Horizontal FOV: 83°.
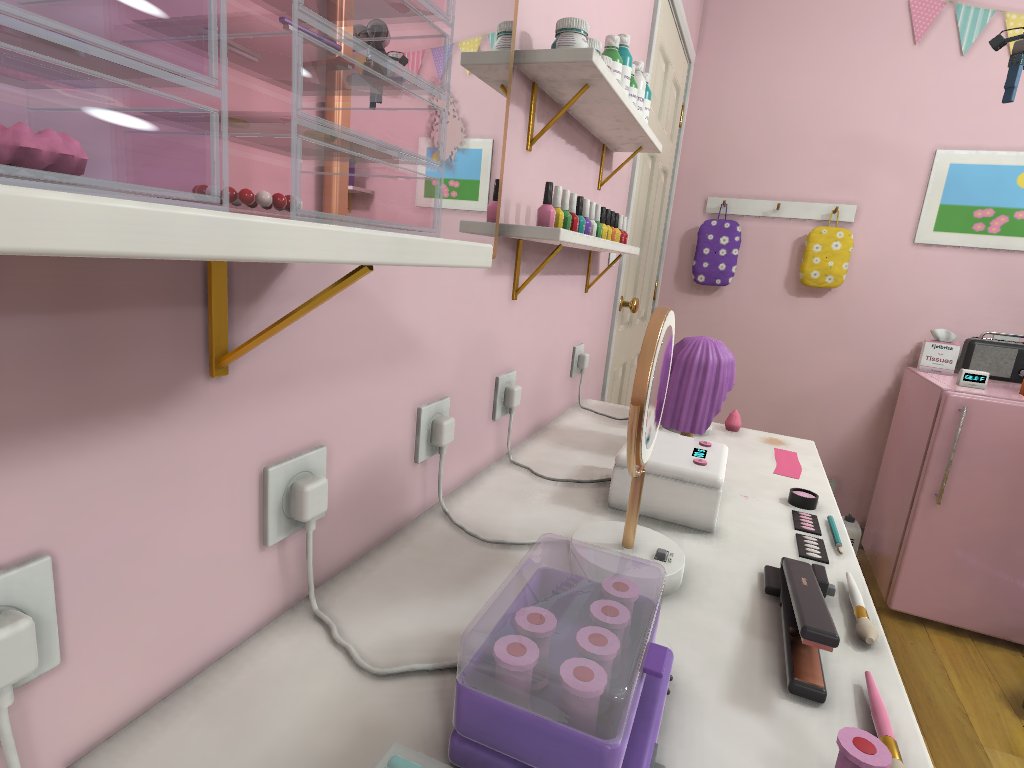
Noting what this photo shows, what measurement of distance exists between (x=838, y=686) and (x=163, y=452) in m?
0.67

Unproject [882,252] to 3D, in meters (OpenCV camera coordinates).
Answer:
(1.548, -0.549, 2.405)

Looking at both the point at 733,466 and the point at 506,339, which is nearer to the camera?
the point at 506,339

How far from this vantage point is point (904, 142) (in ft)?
7.59

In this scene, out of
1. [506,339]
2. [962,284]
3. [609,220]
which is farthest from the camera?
[962,284]

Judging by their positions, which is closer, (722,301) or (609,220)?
(609,220)

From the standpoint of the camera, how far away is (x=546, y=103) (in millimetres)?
1053

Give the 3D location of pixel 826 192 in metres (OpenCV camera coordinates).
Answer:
(1.335, -0.813, 2.445)

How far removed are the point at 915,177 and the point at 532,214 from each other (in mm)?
2076

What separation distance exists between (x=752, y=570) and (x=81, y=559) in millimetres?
759

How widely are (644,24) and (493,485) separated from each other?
1396mm

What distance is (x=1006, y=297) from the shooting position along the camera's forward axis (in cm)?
227.4

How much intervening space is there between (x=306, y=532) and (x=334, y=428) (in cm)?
11.7

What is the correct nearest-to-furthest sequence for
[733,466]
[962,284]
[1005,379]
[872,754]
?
[872,754]
[733,466]
[1005,379]
[962,284]

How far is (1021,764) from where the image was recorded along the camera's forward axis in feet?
4.87

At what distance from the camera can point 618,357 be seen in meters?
2.12

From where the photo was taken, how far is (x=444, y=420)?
83.2 cm

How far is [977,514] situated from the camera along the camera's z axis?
191.7 centimetres

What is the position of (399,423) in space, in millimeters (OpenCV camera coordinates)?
(-151, 53, 772)

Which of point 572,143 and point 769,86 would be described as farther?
point 769,86

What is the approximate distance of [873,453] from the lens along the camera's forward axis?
100.18 inches

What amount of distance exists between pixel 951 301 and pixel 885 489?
31.91 inches

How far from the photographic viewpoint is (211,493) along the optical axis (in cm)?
50.3
